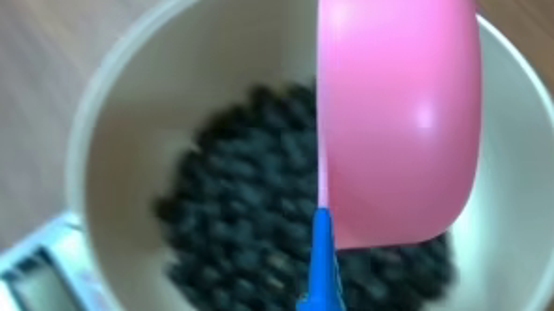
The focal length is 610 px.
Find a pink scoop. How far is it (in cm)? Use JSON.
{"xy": [397, 53], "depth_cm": 12.4}
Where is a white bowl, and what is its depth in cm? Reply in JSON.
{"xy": [225, 38], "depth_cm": 24.4}
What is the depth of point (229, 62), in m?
0.254
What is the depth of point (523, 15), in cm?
35.7
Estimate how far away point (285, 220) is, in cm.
23.6
